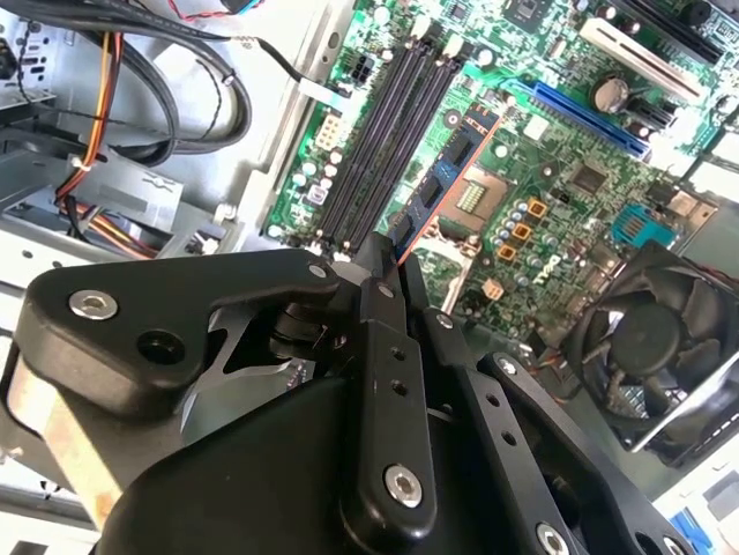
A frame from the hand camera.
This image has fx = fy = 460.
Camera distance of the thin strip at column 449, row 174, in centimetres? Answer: It's about 13.9 centimetres away.
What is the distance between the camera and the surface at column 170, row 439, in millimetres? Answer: 66 millimetres.
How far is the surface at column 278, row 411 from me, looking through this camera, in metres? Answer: I'd say 0.074 metres.
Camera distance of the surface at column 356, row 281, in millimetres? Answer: Depth: 126 millimetres.
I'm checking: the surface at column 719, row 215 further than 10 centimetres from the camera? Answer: yes
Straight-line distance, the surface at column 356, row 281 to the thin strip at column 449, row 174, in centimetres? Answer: My estimate is 4.5 centimetres.
